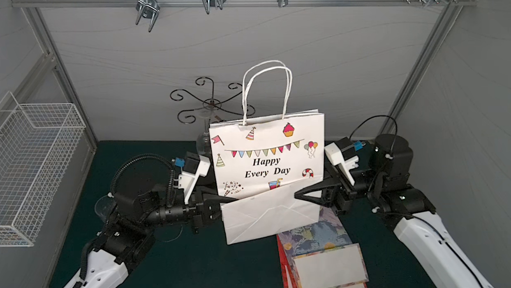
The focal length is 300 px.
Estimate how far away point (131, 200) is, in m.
0.496
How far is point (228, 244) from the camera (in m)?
0.652
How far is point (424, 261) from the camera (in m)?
0.496
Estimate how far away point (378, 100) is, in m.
1.108
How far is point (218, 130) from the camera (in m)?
0.538
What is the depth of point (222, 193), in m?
0.601
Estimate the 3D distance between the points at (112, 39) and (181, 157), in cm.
59.9
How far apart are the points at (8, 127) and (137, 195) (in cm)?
47.2
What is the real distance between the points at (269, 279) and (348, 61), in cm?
74.1
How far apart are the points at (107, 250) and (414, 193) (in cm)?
56.0
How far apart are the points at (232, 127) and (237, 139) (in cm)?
2.6
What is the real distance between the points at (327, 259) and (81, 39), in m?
1.000
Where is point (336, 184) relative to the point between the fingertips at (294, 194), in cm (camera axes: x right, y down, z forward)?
7.8, -2.1, -1.7
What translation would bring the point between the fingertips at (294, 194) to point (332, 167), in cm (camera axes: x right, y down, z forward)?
8.0, -5.5, 0.7
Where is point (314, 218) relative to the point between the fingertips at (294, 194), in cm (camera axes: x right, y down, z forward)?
5.8, 5.7, 5.9
